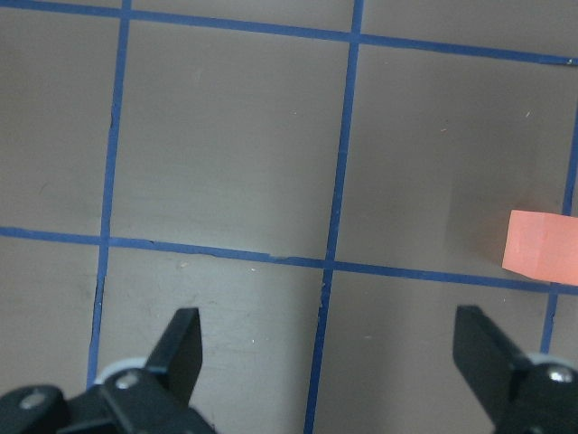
In this picture, how far from the camera is the surface at <240, 260>? Report lengths in centimeters.
45.0
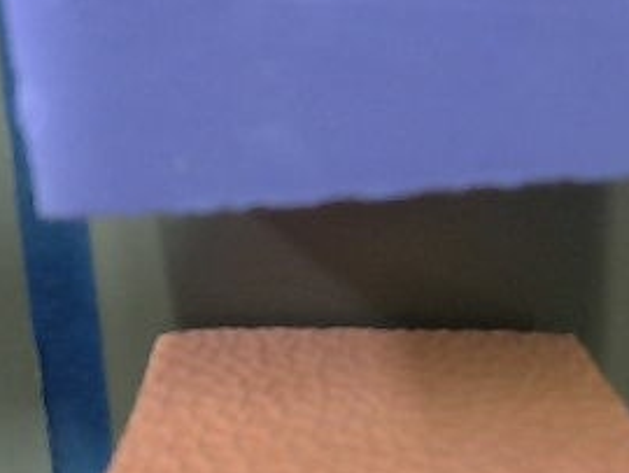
In this picture, how far from the camera is the surface at <443, 467>? Report lengths in centimeters.
10.8
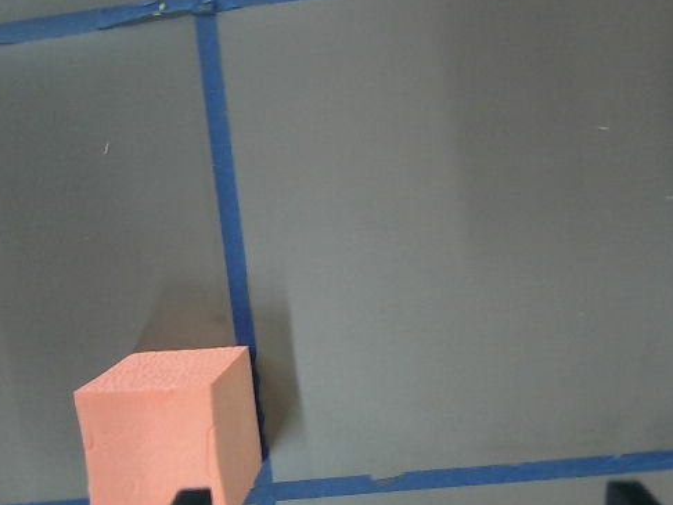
In this picture, how far from the camera is the surface at <362, 193>? Report lengths in centimeters.
29.9
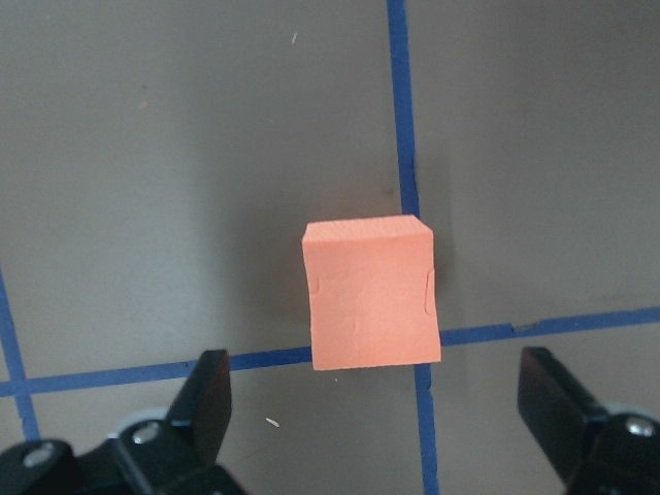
In this picture, how far from the camera is the surface at <388, 265>? Report lengths in centimeters.
22.6
